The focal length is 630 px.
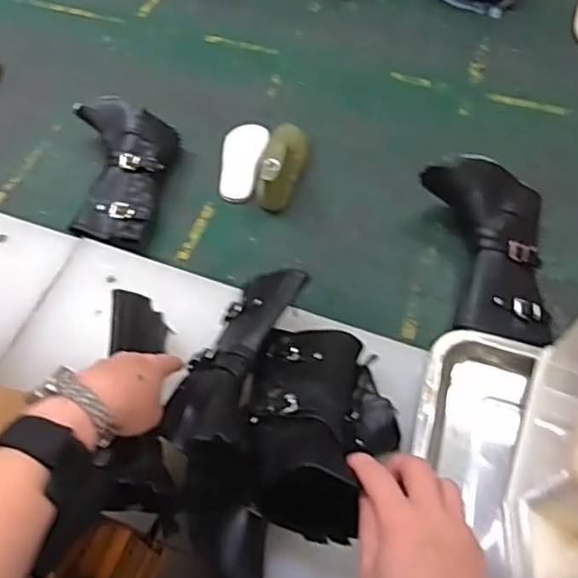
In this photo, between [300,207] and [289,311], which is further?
[300,207]

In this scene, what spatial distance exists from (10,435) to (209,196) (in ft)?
1.54

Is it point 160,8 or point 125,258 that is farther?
point 160,8

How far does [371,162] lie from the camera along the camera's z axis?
0.82 metres

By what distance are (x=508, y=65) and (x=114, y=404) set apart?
76.8cm

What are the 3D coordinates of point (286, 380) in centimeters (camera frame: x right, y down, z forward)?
(-0.3, 7.6, 56.0)

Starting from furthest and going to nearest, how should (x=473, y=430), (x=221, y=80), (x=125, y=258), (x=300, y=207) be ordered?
(x=221, y=80) > (x=300, y=207) > (x=125, y=258) > (x=473, y=430)

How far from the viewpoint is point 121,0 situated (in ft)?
3.30

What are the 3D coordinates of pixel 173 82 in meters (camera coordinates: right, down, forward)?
(-0.173, -0.311, 0.905)

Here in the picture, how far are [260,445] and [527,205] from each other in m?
0.42

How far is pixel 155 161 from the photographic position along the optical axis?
0.77 m

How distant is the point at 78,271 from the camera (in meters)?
0.69

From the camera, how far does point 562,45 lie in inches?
35.81

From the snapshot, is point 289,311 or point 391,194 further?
point 391,194

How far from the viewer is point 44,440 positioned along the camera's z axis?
1.208 feet

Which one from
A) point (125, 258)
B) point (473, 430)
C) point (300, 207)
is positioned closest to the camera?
point (473, 430)

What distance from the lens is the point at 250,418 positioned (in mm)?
527

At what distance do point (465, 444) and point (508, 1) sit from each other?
729 millimetres

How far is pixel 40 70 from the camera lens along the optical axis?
92.2 cm

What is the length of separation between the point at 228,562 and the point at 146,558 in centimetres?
71.0

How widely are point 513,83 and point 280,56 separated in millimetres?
342

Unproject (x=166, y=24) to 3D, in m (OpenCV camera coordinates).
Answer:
(-0.202, -0.434, 0.973)

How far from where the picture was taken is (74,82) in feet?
2.96
